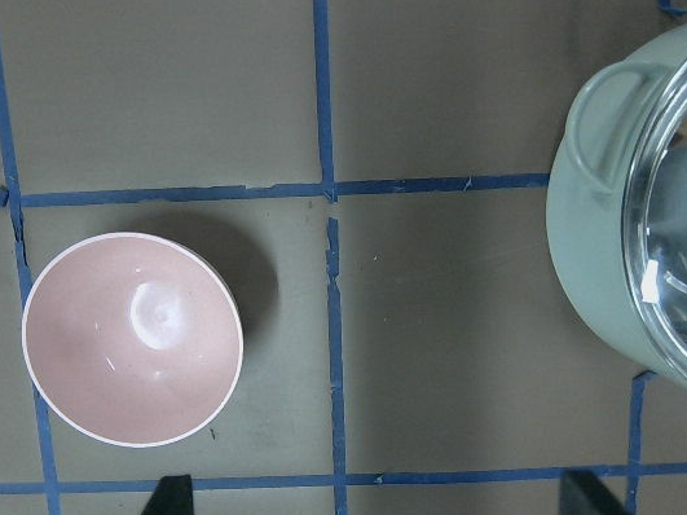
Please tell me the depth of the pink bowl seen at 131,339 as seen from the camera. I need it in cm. About 45.4 cm from the camera.
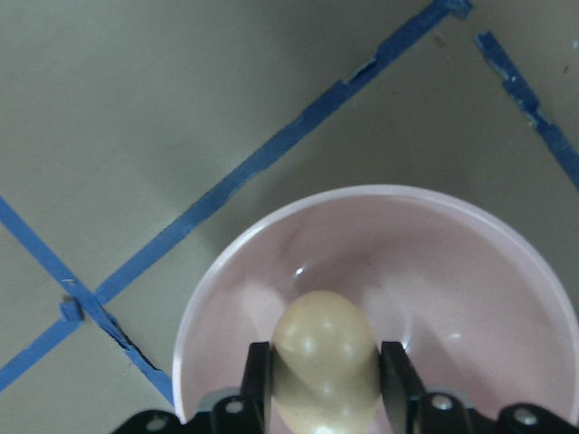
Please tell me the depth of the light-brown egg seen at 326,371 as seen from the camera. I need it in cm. About 14.9 cm from the camera.
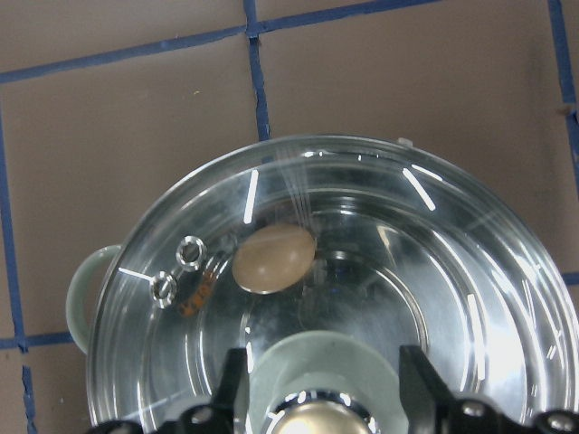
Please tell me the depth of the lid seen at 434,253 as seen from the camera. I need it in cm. About 25.7 cm from the camera.
